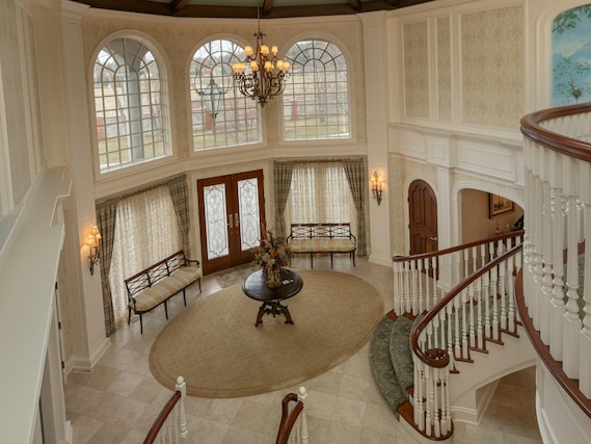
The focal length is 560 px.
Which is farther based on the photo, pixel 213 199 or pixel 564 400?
pixel 213 199

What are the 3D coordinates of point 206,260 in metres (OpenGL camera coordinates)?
(-2.04, -0.88, -12.84)

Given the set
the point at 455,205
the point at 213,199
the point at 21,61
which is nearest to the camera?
the point at 21,61

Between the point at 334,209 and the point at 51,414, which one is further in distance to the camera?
the point at 334,209

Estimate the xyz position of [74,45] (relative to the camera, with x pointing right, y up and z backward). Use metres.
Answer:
(-3.40, 2.71, -8.59)

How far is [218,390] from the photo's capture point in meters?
8.13

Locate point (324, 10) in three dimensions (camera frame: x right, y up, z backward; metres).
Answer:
(0.64, 4.62, -12.35)

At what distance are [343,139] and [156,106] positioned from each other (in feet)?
14.1

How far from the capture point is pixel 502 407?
7895 millimetres

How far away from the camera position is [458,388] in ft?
23.4

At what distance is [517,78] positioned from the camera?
9.12 metres

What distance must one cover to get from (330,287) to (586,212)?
372 inches

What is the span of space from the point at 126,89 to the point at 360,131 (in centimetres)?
528

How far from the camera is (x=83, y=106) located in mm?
8899

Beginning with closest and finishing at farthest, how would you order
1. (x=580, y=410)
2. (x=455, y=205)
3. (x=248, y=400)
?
(x=580, y=410)
(x=248, y=400)
(x=455, y=205)

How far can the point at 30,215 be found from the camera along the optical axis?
171 inches

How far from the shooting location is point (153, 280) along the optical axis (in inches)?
441

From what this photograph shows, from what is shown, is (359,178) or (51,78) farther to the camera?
(359,178)

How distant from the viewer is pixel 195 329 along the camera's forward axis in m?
10.1

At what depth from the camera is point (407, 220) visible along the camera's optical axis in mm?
12493

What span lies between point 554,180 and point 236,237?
10854 mm

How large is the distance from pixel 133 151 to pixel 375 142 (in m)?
5.24

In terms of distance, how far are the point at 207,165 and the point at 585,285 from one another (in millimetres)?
10495
